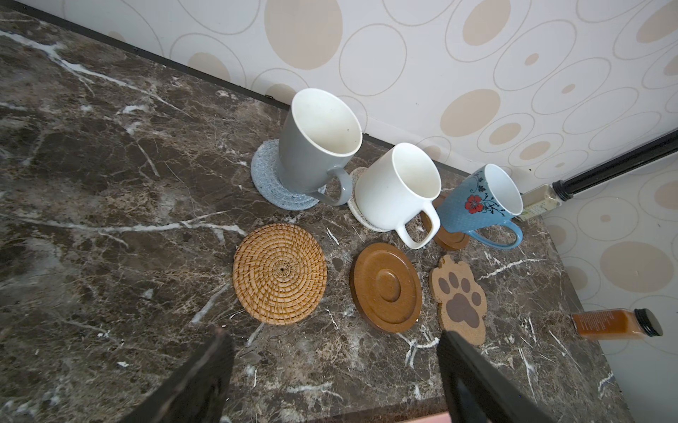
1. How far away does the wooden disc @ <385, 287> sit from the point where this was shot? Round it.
Depth: 0.32 metres.
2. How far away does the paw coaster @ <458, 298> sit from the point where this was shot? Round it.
Depth: 0.37 metres.
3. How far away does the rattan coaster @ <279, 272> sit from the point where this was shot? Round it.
Depth: 0.26 metres.
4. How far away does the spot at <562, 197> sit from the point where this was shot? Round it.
Depth: 0.50 metres.
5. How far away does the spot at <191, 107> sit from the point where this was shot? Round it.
Depth: 0.30 metres.
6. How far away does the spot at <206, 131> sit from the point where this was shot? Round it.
Depth: 0.30 metres.
